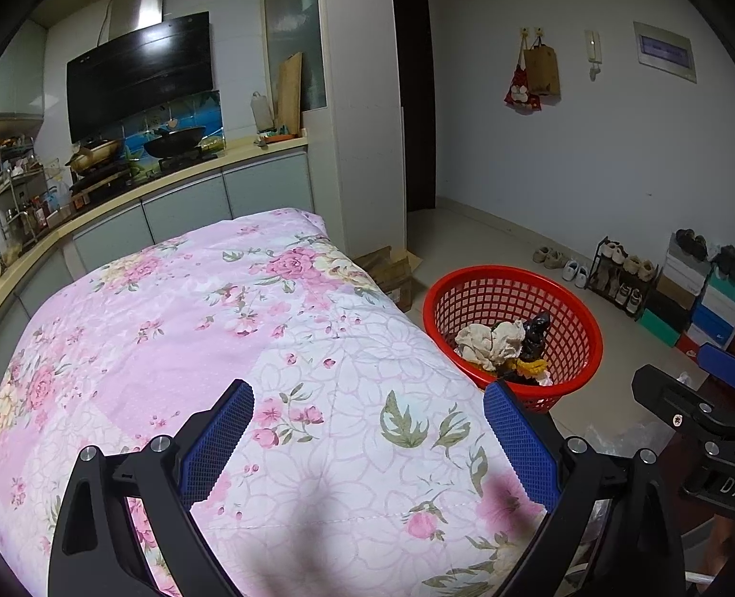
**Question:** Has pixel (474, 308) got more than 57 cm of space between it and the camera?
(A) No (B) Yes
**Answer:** A

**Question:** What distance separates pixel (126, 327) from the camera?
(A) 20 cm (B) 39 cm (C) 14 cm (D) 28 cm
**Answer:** D

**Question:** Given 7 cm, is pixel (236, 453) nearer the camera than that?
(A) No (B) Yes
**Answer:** A

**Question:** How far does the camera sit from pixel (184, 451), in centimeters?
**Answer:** 6 cm

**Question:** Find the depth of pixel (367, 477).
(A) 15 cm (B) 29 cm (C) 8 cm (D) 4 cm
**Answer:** A

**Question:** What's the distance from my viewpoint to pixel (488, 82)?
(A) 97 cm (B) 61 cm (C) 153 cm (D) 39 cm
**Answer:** C

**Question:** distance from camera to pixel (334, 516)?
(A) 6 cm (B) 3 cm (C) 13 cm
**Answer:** C

